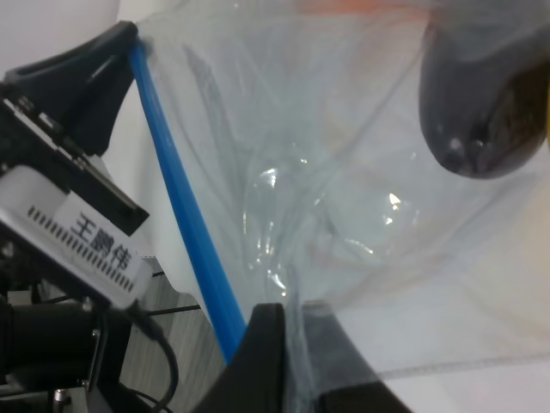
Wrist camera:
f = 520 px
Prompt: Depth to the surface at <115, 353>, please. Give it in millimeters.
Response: The surface at <115, 353> sits about 616 mm away.

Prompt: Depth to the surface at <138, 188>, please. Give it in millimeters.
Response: The surface at <138, 188> sits about 712 mm away.

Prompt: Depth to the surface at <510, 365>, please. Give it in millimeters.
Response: The surface at <510, 365> sits about 237 mm away.

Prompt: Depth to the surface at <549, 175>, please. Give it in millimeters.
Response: The surface at <549, 175> sits about 229 mm away.

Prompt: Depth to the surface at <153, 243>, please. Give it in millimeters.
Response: The surface at <153, 243> sits about 650 mm away.

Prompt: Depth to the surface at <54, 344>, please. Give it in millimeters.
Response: The surface at <54, 344> sits about 591 mm away.

